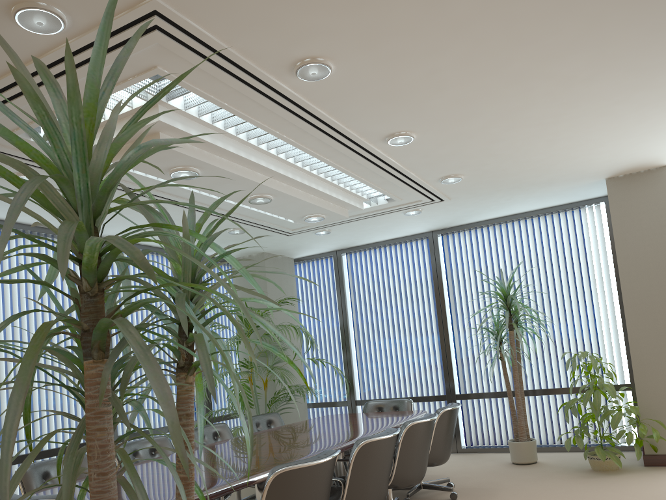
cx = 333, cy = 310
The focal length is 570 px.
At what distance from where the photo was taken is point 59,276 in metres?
6.16

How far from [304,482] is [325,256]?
597 centimetres

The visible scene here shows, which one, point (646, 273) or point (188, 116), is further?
point (646, 273)

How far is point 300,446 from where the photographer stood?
438 centimetres

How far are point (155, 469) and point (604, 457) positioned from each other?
4.21 metres

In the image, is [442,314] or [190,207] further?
[442,314]

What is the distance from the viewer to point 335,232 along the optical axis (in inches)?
295

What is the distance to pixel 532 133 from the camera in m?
4.62

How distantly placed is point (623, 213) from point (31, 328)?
6242 mm

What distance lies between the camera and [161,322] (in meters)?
7.43

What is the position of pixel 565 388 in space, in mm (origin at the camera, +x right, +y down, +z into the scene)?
(2876, 955, 7095)

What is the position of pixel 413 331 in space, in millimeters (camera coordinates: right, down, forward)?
(1148, 283, 8133)

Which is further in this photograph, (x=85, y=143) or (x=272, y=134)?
(x=272, y=134)

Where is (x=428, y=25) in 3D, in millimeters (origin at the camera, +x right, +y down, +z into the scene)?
(495, -1474, 2958)

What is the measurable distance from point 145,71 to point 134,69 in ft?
0.18

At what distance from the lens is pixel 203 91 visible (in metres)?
3.42

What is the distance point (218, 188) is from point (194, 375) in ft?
12.0

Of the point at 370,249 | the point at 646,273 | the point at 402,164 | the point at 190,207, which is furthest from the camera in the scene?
the point at 370,249

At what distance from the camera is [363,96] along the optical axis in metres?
3.69

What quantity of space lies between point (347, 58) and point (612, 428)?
14.6ft

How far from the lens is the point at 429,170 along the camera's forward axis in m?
5.33

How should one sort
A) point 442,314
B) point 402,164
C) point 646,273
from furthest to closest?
point 442,314
point 646,273
point 402,164

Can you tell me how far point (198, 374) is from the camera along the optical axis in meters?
1.37
